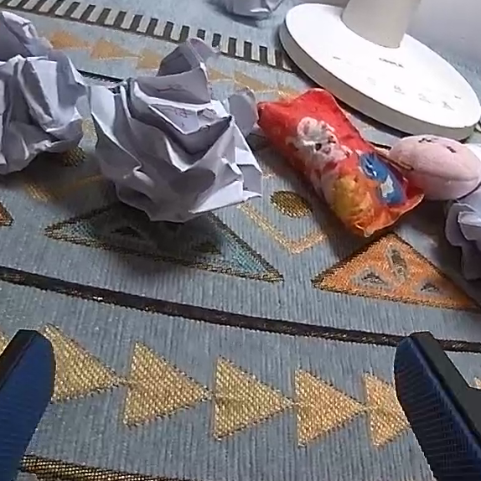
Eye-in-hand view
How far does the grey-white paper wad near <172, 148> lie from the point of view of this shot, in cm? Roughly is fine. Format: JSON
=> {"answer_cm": 16}
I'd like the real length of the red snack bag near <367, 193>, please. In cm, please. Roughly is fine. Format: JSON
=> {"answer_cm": 7}
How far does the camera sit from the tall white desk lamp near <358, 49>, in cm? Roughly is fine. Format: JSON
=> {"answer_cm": 33}
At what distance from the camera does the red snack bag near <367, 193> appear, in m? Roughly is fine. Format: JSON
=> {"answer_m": 0.20}
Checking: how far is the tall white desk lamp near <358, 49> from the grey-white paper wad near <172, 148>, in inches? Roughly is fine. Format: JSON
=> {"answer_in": 9}
